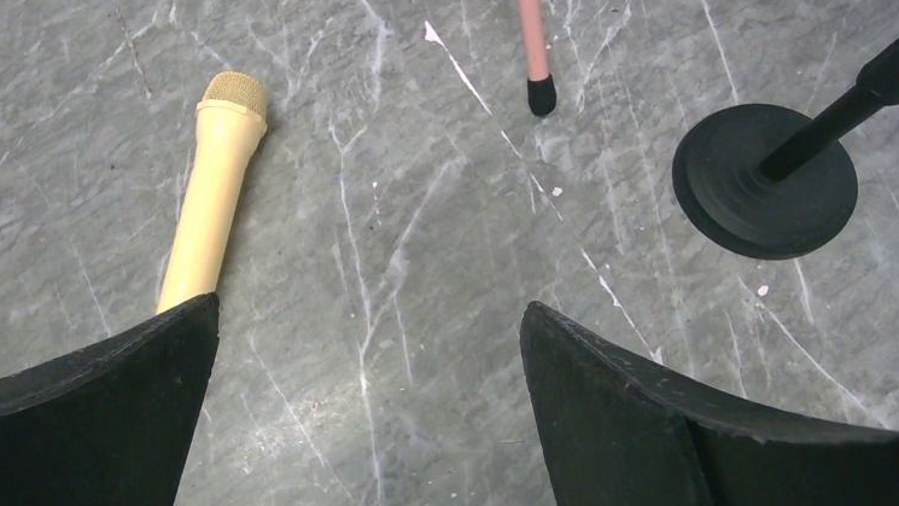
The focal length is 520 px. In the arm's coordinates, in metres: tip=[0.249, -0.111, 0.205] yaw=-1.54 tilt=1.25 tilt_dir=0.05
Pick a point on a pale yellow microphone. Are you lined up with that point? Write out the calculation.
Pale yellow microphone: pixel (232, 106)
Spot straight below the gripper: (403, 384)
Offset right in the picture ≈ -0.113 m
Offset up in the picture ≈ 0.177 m
Picture right, in the arm's axes = (cos(yaw), sin(yaw)) = (cos(-1.54), sin(-1.54)) = (0.031, -1.000)
Picture up, in the arm's axes = (-sin(yaw), cos(yaw)) = (1.000, 0.031)
Move = offset right · picture right + offset up · picture up = -0.113 · (0.031, -1.000) + 0.177 · (1.000, 0.031) = (0.173, 0.118) m
Goal = tip + move = (0.249, -0.111) + (0.173, 0.118) = (0.422, 0.007) m
Length of the move = √(0.173² + 0.118²) = 0.209 m
Lined up (within 0.02 m)? 0.209 ≥ 0.02, so no
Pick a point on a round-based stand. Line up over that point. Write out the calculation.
Round-based stand: pixel (769, 220)
Spot straight below the gripper: (403, 384)
Offset right in the picture ≈ 0.234 m
Offset up in the picture ≈ 0.099 m
Picture right, in the arm's axes = (cos(yaw), sin(yaw)) = (cos(-1.54), sin(-1.54)) = (0.031, -1.000)
Picture up, in the arm's axes = (-sin(yaw), cos(yaw)) = (1.000, 0.031)
Move = offset right · picture right + offset up · picture up = 0.234 · (0.031, -1.000) + 0.099 · (1.000, 0.031) = (0.106, -0.231) m
Goal = tip + move = (0.249, -0.111) + (0.106, -0.231) = (0.355, -0.342) m
Length of the move = √(0.106² + (-0.231)²) = 0.254 m
Lined up to begin with (within 0.02 m)? 0.254 ≥ 0.02, so no
